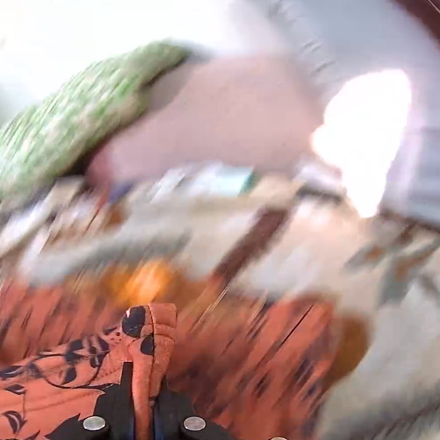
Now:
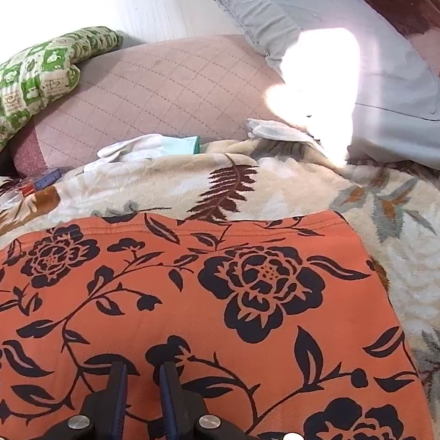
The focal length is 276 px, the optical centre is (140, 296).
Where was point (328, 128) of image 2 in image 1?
[360, 186]
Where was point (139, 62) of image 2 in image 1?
[203, 89]
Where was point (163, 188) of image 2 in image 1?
[210, 224]
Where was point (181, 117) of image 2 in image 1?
[237, 153]
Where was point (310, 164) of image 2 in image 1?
[338, 218]
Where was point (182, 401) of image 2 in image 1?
on the gripper
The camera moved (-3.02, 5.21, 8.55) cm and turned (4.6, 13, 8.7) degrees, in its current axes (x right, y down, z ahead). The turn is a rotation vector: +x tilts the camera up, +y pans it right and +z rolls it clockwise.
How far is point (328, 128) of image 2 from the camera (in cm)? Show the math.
Same point in image 1: (360, 186)
Lens distortion: too large to triangulate
Depth by eye ≈ 22.7 cm
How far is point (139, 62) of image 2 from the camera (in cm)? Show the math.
Same point in image 1: (203, 89)
Lens distortion: too large to triangulate
Depth by eye ≈ 33.3 cm
